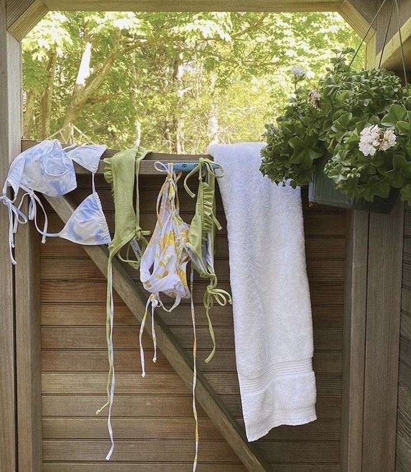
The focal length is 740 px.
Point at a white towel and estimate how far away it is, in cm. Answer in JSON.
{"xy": [268, 292], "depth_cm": 181.8}
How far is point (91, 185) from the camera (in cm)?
190.2
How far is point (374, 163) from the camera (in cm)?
138.5
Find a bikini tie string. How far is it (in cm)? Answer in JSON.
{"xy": [208, 303], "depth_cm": 180.5}
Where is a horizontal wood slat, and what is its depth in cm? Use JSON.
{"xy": [174, 401], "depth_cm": 194.1}
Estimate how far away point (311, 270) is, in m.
1.910
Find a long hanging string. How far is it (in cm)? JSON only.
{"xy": [110, 353], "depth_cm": 183.1}
